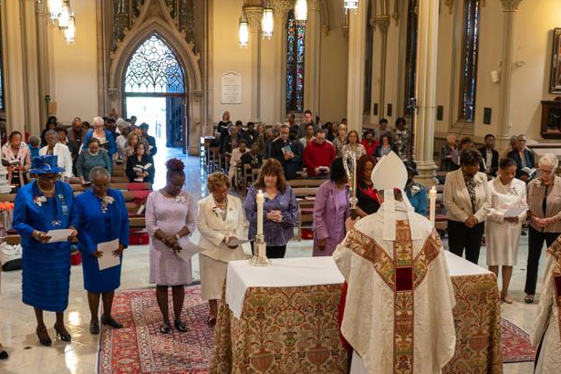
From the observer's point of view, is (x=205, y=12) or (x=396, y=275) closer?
(x=396, y=275)

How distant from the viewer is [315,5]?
19.3 m

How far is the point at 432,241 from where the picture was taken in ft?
15.4

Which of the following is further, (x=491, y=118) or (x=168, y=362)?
(x=491, y=118)

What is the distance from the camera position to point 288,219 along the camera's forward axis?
701 centimetres

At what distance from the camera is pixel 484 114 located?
1796 centimetres

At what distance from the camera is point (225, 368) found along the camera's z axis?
5.84 m

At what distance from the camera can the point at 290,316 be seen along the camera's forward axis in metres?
5.05

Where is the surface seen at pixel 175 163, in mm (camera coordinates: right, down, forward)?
(-938, -206, 6869)

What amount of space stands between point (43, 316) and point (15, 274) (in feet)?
6.99

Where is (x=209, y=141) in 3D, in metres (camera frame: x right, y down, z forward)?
(-1.97, -1.24, 21.30)

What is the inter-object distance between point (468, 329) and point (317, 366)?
1.14m

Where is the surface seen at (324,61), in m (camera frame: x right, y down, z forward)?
(1.61, -4.60, 28.49)

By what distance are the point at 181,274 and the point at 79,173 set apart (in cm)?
513

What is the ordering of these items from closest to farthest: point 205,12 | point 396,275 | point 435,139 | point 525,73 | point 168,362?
point 396,275 < point 168,362 < point 525,73 < point 435,139 < point 205,12

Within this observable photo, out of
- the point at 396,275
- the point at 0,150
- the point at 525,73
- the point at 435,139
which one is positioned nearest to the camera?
the point at 396,275

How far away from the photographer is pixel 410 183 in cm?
776

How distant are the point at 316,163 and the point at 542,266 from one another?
469 centimetres

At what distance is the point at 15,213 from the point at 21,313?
162cm

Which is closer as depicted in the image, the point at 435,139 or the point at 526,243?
the point at 526,243

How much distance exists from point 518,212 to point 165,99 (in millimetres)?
20635

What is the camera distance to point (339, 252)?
4.70 meters

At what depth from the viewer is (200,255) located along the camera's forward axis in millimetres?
6773
